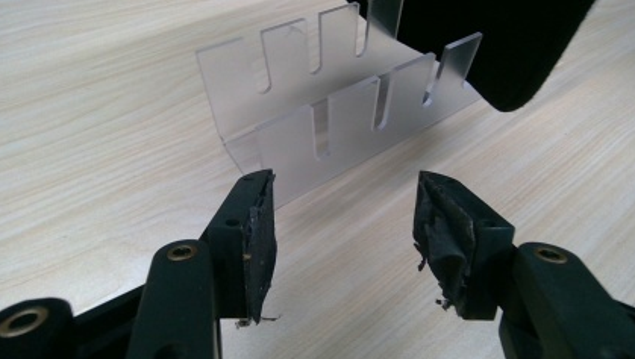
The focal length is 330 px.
Query: Could you work out the distance between the point at (337, 117) and the point at (511, 44)?
Result: 10.2 centimeters
Query: When you look at this picture and think about how far things are from the camera, which would you say is nearer, the point at (526, 253) or the rack at (338, 112)?
Result: the point at (526, 253)
Query: distance from the point at (231, 185) to the rack at (338, 112)?
Result: 8.7 centimeters
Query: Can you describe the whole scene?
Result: A translucent, slotted plastic rack sits on a light wood-grain surface, with a black object partly in view behind it. In the foreground, two black gripper fingers with worn, ragged inner pads are held apart with nothing between them.
Query: What is the depth value of the point at (511, 44)?
Result: 17.1 centimeters
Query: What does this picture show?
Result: It shows an open black gripper in front of an empty, clear slotted rack on a pale wood-look surface.
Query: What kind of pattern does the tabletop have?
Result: It has a streaky wood-grain pattern.
